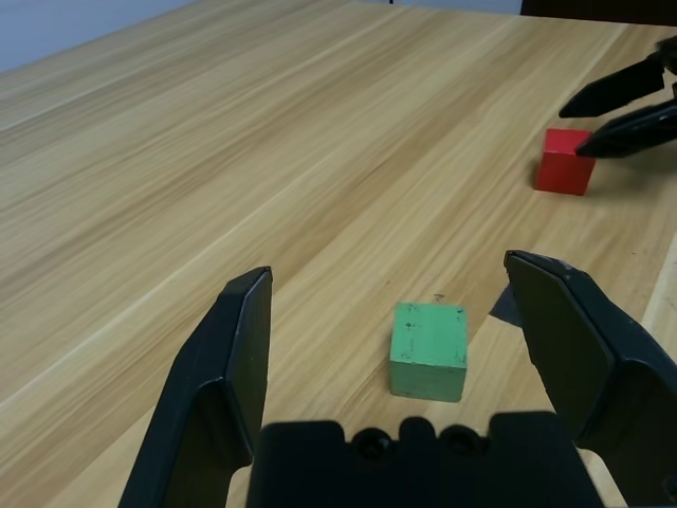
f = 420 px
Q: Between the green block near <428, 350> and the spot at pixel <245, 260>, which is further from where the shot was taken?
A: the spot at pixel <245, 260>
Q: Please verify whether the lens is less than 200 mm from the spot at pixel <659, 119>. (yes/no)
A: no
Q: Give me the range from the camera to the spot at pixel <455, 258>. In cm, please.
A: 32.8 cm
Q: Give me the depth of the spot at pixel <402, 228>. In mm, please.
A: 356 mm
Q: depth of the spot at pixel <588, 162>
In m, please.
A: 0.335 m
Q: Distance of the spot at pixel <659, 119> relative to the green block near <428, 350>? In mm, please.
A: 234 mm
